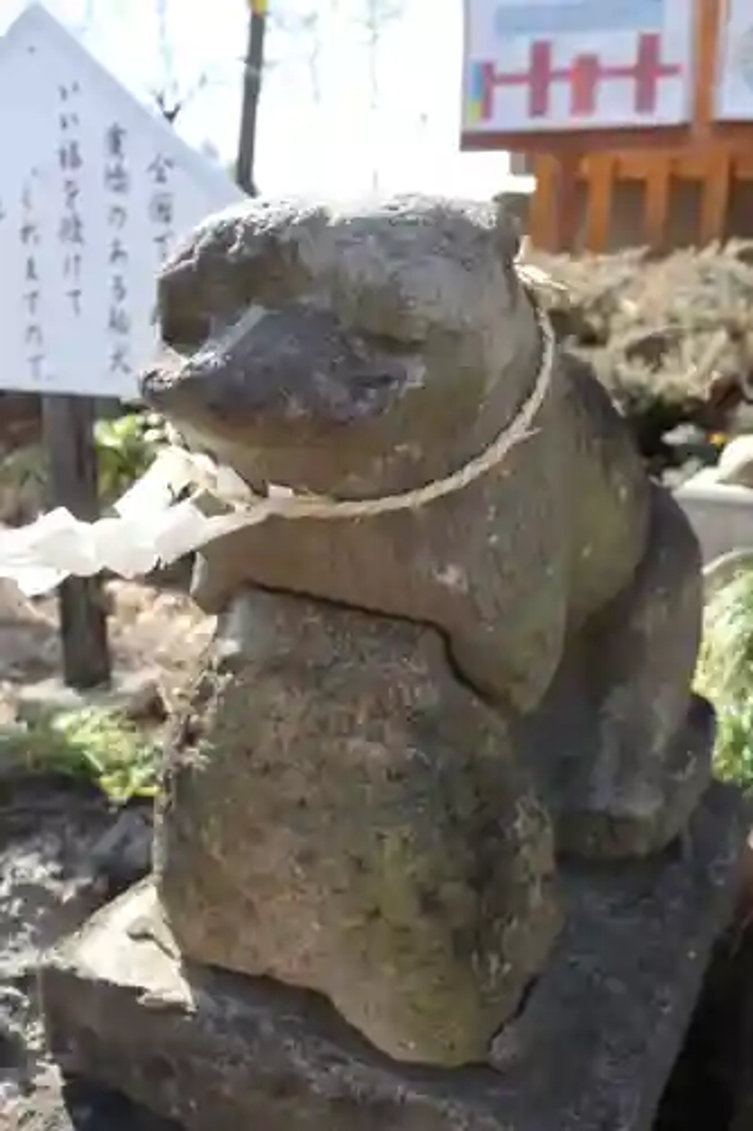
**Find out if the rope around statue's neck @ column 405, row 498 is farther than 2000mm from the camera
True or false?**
false

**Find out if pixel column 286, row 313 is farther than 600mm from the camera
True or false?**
true

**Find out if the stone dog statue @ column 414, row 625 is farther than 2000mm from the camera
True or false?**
false

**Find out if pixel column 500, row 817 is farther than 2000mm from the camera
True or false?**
false

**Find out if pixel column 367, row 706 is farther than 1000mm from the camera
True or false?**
true

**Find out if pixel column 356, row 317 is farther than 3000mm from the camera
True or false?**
false

